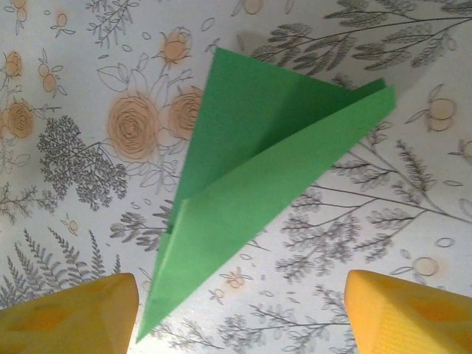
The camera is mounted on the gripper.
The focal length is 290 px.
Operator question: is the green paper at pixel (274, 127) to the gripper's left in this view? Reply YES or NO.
NO
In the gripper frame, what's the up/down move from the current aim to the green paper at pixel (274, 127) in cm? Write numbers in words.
Up by three centimetres
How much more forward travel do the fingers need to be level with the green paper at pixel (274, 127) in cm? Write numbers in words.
Seven centimetres
